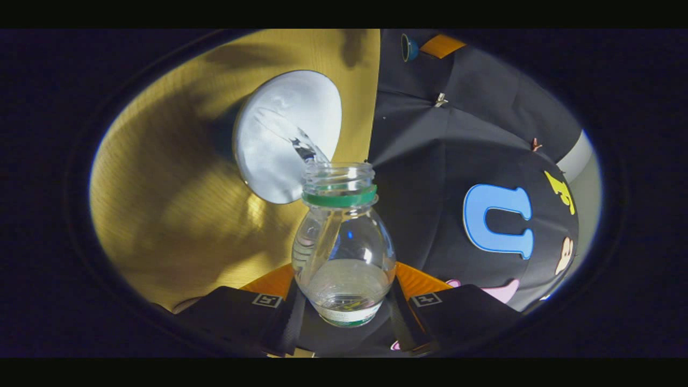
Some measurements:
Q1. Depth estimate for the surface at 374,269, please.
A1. 9.3 centimeters

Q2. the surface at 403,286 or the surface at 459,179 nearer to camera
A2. the surface at 403,286

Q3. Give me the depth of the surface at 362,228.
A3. 9.1 centimeters

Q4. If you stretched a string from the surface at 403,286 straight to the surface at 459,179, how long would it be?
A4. 65.6 centimeters

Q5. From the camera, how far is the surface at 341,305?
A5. 9.4 centimeters

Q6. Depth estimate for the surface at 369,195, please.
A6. 8.7 centimeters

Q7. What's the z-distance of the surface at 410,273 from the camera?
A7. 11.3 centimeters

